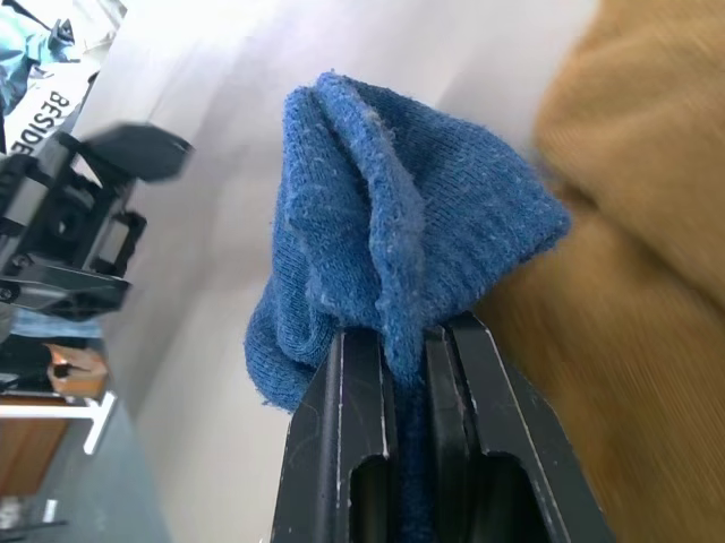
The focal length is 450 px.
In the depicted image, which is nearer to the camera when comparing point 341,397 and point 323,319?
point 341,397

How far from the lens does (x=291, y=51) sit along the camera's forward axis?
23.8cm

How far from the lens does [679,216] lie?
80 millimetres

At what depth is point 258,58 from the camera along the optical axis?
0.859 feet

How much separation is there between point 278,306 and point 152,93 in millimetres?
364

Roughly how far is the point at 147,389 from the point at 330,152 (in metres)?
0.203

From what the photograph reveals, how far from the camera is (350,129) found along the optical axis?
88 millimetres

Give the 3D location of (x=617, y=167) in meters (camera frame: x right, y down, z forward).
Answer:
(0.053, -0.021, 0.090)

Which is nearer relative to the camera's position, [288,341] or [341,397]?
[341,397]

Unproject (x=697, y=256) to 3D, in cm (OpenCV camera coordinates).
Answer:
(5.9, -0.3, 7.7)

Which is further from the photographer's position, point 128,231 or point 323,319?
point 128,231

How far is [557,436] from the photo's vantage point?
0.060 metres

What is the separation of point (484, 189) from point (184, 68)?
0.337 metres

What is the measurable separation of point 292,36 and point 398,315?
223 millimetres

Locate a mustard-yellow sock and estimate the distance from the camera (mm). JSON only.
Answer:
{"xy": [633, 226], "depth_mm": 86}

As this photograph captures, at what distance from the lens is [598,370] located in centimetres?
8.3

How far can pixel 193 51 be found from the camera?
34.3 cm

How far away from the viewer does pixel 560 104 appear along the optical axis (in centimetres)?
10.5
